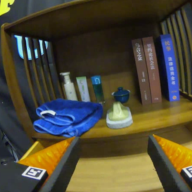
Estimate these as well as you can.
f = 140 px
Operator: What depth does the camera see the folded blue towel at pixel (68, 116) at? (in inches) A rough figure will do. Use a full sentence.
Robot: In this image, the depth of the folded blue towel at pixel (68, 116) is roughly 15 inches.
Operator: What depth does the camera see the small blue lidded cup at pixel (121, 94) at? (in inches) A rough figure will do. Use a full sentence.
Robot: In this image, the depth of the small blue lidded cup at pixel (121, 94) is roughly 21 inches.
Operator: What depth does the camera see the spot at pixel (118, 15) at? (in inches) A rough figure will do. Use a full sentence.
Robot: In this image, the depth of the spot at pixel (118, 15) is roughly 15 inches.
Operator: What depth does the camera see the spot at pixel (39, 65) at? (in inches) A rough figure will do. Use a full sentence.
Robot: In this image, the depth of the spot at pixel (39, 65) is roughly 21 inches.
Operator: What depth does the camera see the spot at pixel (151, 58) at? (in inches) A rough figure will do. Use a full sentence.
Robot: In this image, the depth of the spot at pixel (151, 58) is roughly 17 inches.
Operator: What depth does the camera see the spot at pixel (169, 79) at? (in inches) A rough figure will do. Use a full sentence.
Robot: In this image, the depth of the spot at pixel (169, 79) is roughly 17 inches.
